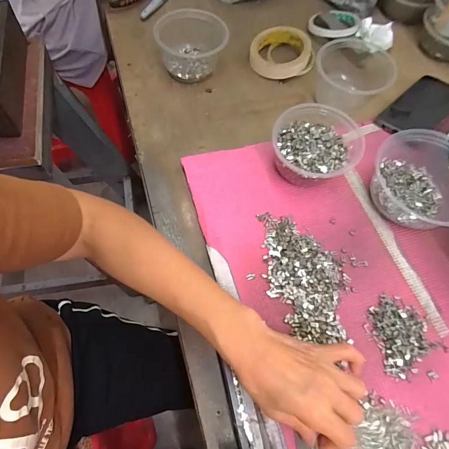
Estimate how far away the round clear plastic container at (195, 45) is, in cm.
51.5
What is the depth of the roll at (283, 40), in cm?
54.0
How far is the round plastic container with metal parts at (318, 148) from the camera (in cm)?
43.1
